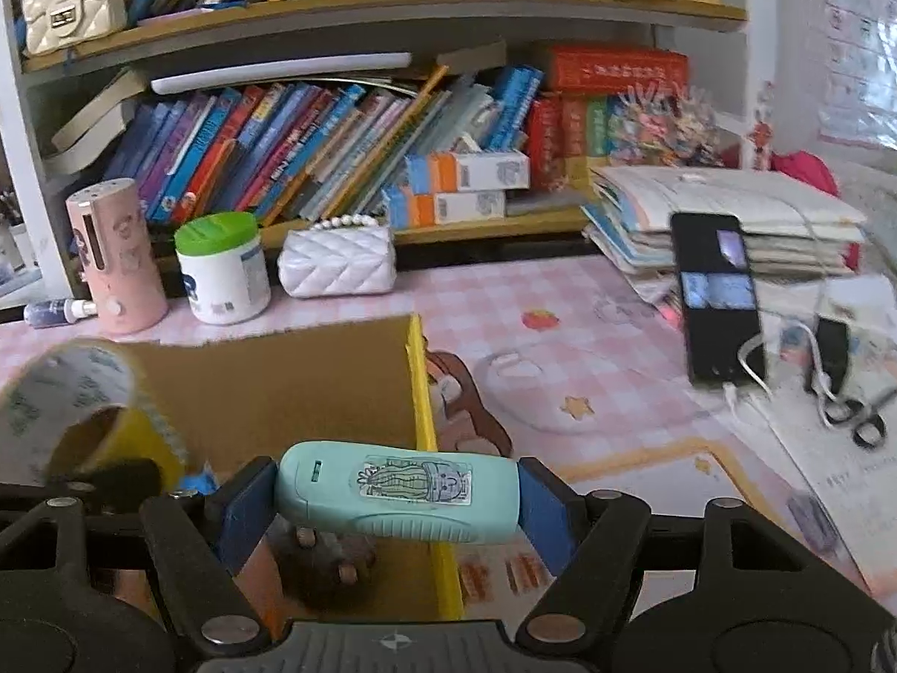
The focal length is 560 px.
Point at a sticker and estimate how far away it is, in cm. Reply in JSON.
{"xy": [384, 478], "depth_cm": 12.7}
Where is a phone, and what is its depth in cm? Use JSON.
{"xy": [714, 280], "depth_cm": 42.1}
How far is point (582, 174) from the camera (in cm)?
75.3
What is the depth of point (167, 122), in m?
0.628
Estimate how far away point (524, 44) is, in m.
0.695
